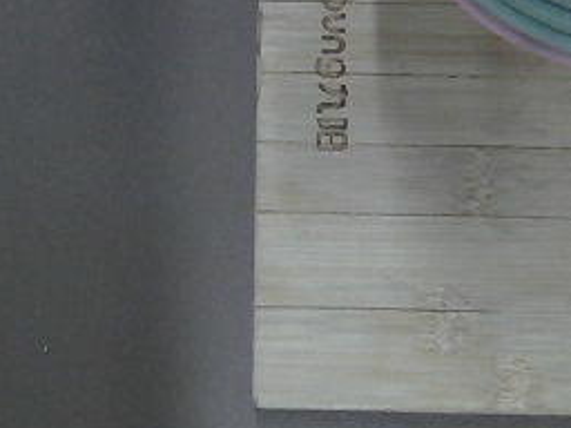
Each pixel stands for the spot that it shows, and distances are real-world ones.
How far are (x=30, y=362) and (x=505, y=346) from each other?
15.9cm

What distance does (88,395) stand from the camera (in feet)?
1.146

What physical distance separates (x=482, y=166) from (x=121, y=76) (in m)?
0.123

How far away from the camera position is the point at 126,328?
1.142 feet

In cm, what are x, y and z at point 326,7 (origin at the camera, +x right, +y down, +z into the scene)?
(1.3, -6.6, 33.2)

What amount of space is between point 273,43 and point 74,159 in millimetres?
77

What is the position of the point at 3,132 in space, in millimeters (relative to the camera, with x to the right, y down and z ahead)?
(-94, -27, 347)

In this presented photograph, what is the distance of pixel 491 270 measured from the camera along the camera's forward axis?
13.19 inches

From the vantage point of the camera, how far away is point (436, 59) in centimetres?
33.2

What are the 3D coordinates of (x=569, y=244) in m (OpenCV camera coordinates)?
(0.093, 0.010, 0.334)

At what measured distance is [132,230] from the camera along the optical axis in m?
0.347

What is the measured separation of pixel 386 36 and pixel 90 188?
11.0 centimetres

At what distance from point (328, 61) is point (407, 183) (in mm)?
47

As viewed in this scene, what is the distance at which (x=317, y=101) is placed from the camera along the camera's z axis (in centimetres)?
33.4

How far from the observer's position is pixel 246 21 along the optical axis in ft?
1.124

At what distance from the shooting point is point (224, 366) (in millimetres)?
347

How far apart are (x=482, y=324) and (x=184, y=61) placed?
131 mm

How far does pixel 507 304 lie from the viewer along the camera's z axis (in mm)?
335
